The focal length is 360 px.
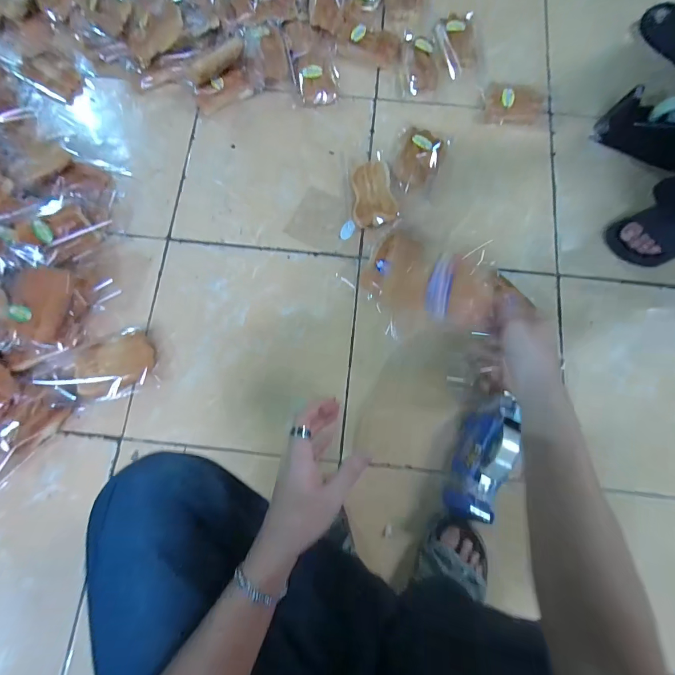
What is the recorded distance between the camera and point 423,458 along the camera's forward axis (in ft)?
2.147

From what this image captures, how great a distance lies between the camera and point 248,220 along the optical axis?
776mm

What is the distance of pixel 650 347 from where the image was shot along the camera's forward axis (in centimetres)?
70.7

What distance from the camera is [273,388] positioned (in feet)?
2.273

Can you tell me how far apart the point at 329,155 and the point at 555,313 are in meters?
0.585

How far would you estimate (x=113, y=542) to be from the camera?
322 mm

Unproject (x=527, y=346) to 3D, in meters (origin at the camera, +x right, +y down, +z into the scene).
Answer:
(0.206, 0.010, 0.391)

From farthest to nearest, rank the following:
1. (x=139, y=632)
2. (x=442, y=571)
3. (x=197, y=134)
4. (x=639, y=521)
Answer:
1. (x=197, y=134)
2. (x=639, y=521)
3. (x=442, y=571)
4. (x=139, y=632)

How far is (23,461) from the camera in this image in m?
0.632

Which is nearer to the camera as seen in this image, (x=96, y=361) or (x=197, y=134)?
(x=96, y=361)

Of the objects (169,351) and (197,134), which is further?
(197,134)

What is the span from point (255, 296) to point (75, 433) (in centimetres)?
41.3

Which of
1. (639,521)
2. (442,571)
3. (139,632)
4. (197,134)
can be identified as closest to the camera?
(139,632)

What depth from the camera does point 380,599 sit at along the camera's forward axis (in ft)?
1.697

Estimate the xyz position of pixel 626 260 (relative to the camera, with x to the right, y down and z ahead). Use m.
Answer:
(0.599, -0.161, 0.750)

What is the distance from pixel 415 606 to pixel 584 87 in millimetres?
1132

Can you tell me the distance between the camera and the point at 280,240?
2.513ft

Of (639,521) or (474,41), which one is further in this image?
(474,41)

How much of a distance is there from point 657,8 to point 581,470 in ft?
4.135

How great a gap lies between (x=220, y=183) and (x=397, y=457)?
26.79 inches

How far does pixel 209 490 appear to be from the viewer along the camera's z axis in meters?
0.377

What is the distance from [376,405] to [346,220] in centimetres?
39.0

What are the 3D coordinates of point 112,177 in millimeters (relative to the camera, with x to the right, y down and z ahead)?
(-493, -350, 793)
